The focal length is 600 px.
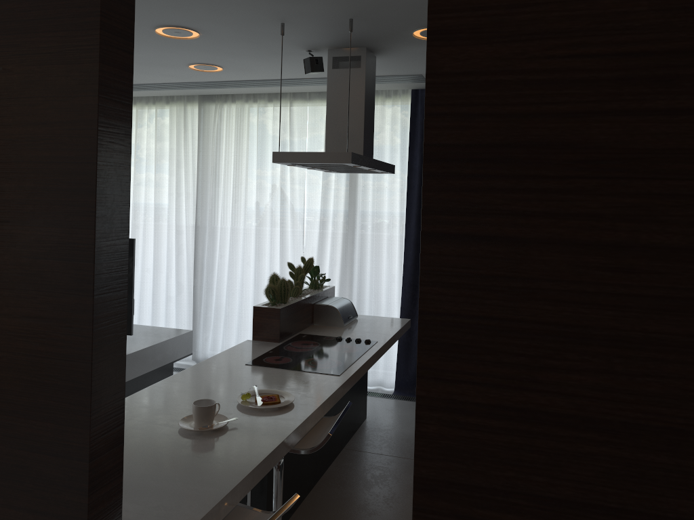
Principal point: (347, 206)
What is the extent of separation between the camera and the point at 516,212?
96 cm

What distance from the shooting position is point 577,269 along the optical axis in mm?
935

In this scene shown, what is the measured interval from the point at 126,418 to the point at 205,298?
3.37 m

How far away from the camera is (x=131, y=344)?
4410mm

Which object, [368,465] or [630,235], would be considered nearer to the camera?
[630,235]

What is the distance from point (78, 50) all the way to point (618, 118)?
1.02 meters

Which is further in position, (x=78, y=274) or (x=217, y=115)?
(x=217, y=115)

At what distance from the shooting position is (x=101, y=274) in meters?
1.22

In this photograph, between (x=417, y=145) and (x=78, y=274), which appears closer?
(x=78, y=274)

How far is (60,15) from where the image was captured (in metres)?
1.22

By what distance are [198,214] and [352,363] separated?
300 cm

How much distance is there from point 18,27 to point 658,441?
4.63 ft

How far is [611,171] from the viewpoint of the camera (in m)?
0.92

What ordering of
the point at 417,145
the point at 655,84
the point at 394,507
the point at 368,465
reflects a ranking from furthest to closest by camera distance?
1. the point at 417,145
2. the point at 368,465
3. the point at 394,507
4. the point at 655,84

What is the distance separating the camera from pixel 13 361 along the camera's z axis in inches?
49.5

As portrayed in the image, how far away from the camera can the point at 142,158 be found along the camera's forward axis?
589 cm

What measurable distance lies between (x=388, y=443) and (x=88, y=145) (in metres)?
3.36

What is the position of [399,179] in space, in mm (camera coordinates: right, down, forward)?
(449, -236, 5120)

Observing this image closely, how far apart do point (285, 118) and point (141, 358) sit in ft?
7.76

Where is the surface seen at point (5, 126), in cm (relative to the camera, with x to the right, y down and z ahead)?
(-72, -17, 126)

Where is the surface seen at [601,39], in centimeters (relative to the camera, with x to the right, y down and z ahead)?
(39, -26, 92)

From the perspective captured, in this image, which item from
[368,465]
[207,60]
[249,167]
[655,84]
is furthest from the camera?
[249,167]

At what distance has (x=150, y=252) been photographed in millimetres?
5887
